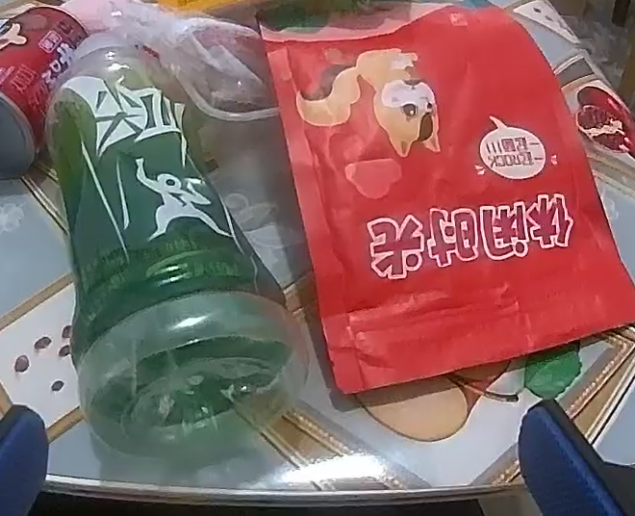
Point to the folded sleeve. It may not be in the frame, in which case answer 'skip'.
skip
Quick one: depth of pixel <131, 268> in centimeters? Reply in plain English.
It's roughly 16.4cm from the lens.
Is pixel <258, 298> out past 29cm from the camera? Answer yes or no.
no
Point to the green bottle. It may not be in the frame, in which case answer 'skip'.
<158, 252>
